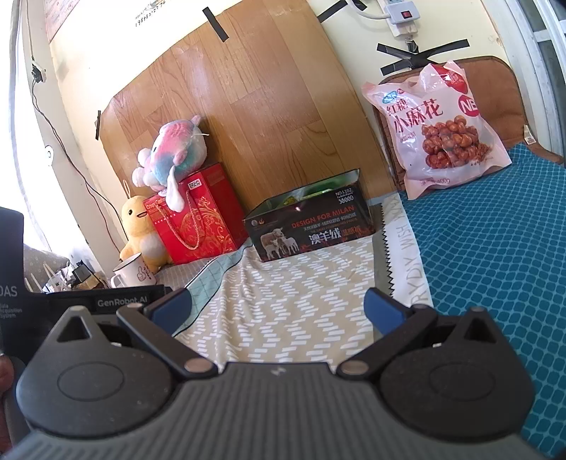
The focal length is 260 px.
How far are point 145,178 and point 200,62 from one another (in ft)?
1.060

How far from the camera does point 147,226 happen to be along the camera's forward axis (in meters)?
0.654

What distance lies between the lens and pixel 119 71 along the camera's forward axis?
0.608 m

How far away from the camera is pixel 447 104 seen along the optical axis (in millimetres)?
342

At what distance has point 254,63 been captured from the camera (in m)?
0.510

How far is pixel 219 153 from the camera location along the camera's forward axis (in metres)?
0.637

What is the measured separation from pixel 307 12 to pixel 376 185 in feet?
1.404

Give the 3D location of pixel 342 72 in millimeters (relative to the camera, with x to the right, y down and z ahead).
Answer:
(134, -320, 462)

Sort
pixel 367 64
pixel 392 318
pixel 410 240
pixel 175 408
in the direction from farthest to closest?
pixel 367 64 → pixel 410 240 → pixel 392 318 → pixel 175 408

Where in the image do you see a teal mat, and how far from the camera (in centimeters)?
[495,248], 21.3 centimeters

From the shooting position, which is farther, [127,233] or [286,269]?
[127,233]

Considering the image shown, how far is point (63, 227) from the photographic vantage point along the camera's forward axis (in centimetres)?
78.4

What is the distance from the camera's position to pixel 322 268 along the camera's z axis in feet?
1.187

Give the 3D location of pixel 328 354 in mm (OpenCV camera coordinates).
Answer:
(47, 114, 217)

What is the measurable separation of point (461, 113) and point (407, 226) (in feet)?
0.749

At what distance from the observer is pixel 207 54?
528 mm

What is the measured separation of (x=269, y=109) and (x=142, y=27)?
1.635 ft

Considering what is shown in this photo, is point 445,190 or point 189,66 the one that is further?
point 189,66
